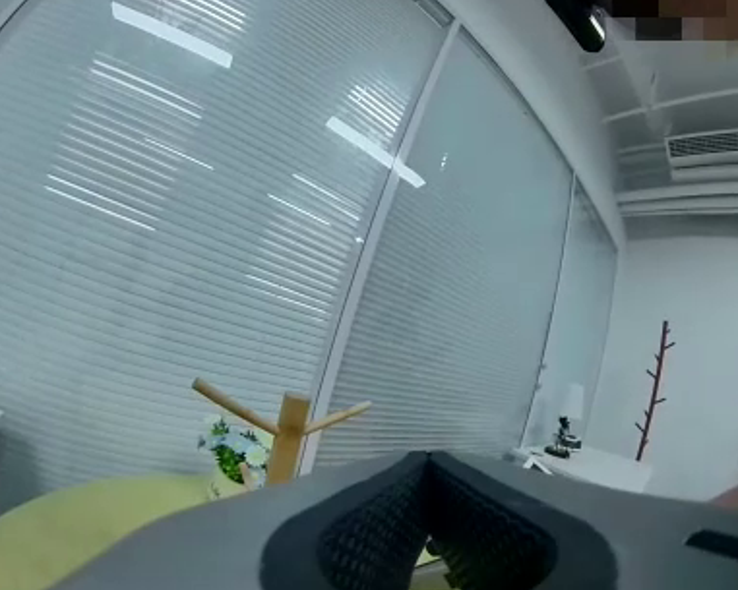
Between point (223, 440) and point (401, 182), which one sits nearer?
point (223, 440)

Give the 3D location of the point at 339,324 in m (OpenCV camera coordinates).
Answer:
(-0.073, 0.072, 0.730)

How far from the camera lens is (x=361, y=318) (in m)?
0.778

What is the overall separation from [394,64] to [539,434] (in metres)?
1.763

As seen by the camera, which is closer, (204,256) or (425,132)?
(204,256)

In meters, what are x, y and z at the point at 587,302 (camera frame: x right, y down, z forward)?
(1.380, 0.035, 1.534)

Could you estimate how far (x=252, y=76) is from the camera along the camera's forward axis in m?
0.609

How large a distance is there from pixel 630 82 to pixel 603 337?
1969mm

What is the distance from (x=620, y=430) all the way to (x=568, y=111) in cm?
228.3

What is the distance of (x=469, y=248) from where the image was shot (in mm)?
970

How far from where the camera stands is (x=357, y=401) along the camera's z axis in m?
0.776

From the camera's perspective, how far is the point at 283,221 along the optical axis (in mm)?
678

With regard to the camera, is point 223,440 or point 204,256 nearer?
point 223,440

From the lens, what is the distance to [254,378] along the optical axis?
65.2 cm

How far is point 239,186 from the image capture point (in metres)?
0.623

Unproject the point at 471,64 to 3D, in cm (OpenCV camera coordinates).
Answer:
(37.1, -93.9, 96.3)

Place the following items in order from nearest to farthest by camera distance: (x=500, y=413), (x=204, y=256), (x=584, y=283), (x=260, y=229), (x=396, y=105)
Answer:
(x=204, y=256)
(x=260, y=229)
(x=396, y=105)
(x=500, y=413)
(x=584, y=283)

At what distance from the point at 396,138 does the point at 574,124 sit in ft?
4.747

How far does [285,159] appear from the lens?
2.198 ft

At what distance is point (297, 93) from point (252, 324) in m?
0.571

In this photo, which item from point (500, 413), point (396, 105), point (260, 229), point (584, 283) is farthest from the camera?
point (584, 283)

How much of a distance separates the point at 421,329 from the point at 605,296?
5.870 ft

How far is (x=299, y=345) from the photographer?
0.705 meters
